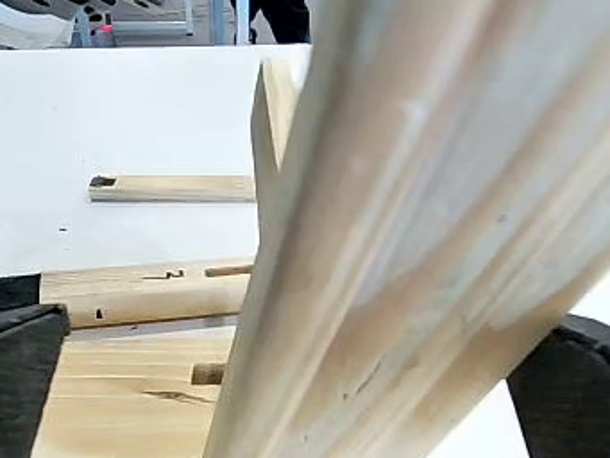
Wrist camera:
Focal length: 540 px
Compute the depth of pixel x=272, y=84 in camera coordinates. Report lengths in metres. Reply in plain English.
About 0.104 meters from the camera.
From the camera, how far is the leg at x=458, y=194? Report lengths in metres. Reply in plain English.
0.056 meters, roughly.
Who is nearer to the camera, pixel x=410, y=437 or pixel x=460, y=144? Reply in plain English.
The nearer one is pixel x=460, y=144.
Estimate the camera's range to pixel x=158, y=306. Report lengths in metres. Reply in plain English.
About 0.310 meters.
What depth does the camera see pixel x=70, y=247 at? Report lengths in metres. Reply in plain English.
Estimated at 0.385 meters.
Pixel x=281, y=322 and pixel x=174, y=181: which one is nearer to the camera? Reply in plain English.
Pixel x=281, y=322 is nearer the lens.
